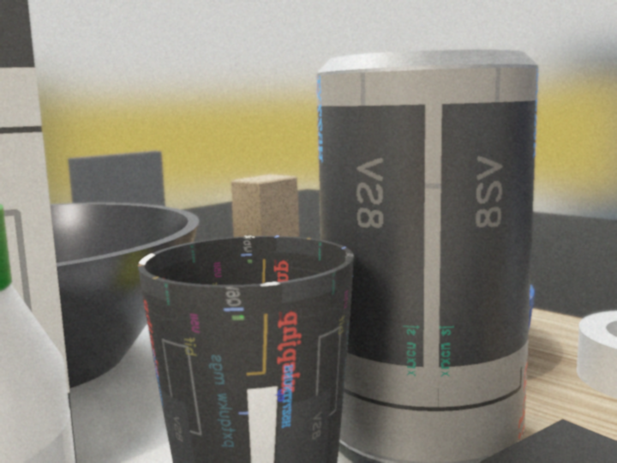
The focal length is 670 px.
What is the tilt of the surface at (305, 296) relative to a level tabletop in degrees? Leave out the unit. 86
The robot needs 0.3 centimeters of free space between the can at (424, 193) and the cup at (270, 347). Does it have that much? yes
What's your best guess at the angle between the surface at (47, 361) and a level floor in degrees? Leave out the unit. 65
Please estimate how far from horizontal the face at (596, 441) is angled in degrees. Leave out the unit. 0
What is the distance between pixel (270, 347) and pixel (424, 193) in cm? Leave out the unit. 6.0
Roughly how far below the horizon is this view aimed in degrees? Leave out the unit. 11
